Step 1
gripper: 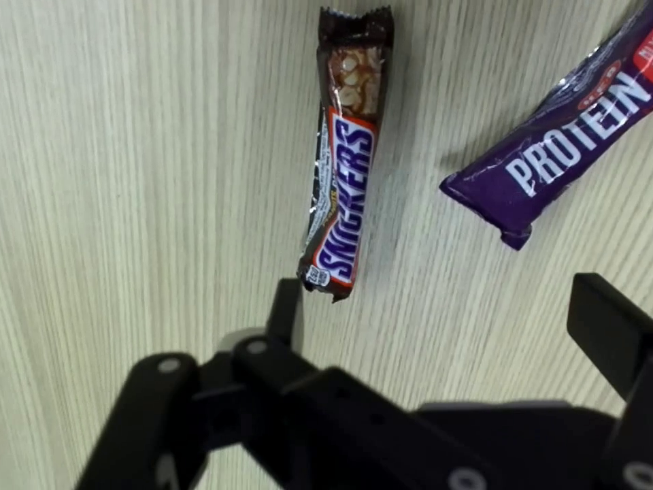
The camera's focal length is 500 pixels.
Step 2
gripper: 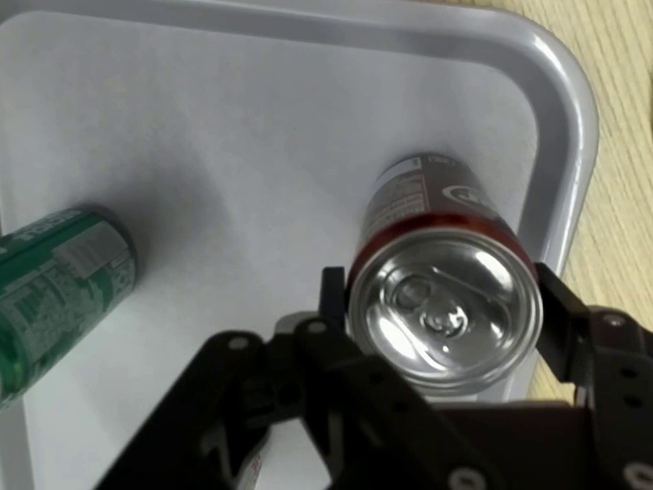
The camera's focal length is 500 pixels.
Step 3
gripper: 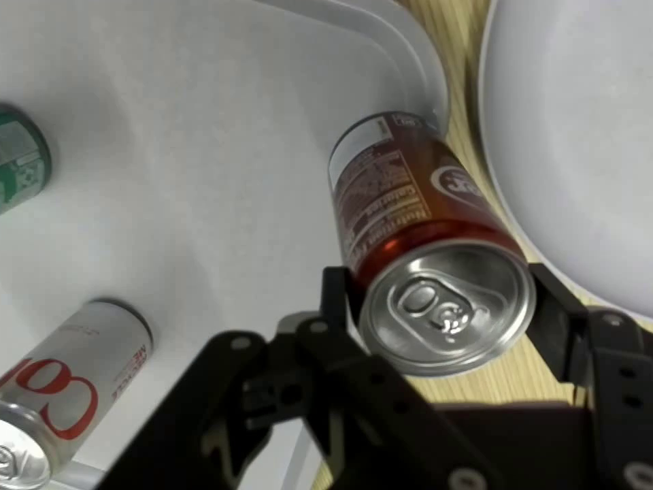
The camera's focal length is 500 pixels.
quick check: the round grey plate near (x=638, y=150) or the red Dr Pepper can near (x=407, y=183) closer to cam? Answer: red Dr Pepper can
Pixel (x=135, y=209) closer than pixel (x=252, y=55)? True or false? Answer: False
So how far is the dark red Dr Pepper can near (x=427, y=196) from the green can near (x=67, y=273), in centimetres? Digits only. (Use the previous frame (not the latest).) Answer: 13.8
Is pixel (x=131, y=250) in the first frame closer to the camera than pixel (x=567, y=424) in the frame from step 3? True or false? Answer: False
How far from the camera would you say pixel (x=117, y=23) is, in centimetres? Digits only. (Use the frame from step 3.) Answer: 25.3
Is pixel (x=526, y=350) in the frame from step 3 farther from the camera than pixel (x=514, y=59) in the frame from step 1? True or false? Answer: True
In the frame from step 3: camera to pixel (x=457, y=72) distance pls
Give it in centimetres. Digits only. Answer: 23.5
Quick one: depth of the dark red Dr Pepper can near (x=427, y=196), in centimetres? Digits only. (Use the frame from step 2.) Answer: 15.5
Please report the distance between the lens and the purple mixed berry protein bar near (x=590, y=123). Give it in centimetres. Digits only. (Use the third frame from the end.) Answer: 18.6
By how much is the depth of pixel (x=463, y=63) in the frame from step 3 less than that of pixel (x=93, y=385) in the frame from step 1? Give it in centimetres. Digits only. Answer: 11.4
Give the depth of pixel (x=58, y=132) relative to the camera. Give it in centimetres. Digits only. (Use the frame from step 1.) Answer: 26.2
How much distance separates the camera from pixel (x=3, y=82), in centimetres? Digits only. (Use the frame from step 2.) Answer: 23.6
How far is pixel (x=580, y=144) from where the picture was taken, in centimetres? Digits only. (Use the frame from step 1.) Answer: 19.1
